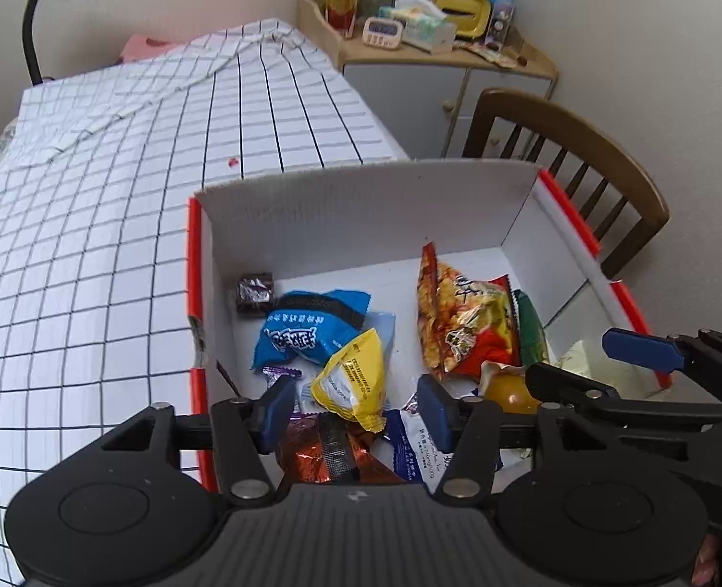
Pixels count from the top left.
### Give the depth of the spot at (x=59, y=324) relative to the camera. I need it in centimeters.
around 25.3 cm

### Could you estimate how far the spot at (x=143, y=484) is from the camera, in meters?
around 0.053 m

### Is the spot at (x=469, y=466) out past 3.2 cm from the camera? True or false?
true

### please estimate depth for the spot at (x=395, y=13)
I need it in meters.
around 0.600 m

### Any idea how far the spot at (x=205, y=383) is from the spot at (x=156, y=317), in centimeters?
around 16.4 cm

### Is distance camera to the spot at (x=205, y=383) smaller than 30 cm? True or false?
true

